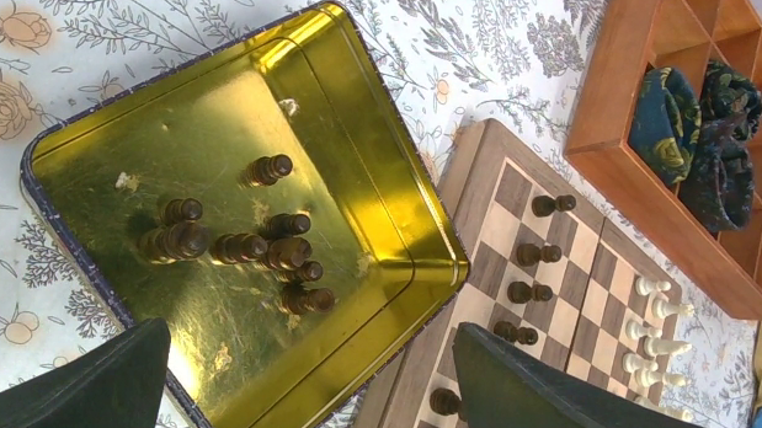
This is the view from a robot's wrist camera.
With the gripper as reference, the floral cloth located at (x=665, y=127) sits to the right.
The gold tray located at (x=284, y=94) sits 18.7 cm from the gripper's fingertips.
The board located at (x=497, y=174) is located 25.5 cm from the end effector's fingertips.
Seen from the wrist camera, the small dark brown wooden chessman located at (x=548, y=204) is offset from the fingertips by 16.0 cm right.
